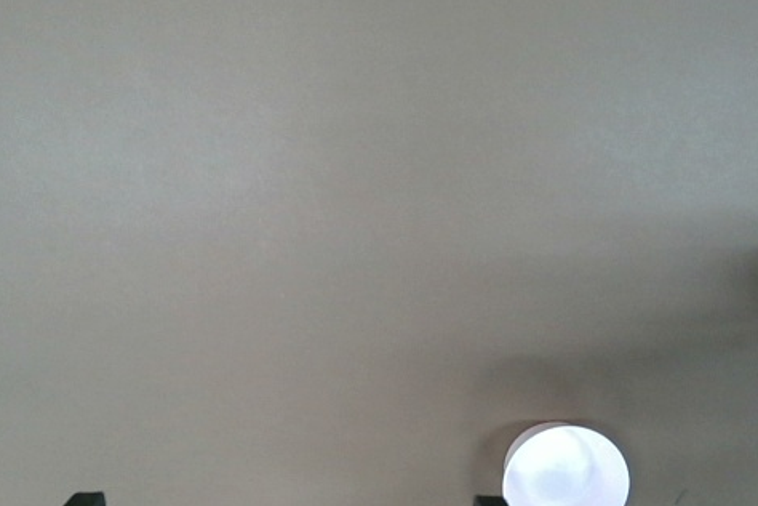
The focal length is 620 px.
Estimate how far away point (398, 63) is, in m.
0.574
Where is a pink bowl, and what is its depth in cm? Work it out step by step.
Location: (565, 482)
Endpoints: (502, 483), (630, 483)
Size in pixels = 630 - 502 = 128 px
Real size: about 12.4 cm
Distance = focal length * real size / size in pixels = 620 * 12.4 / 128 = 60.1 cm
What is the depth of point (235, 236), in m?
0.607
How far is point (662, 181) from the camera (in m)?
0.578
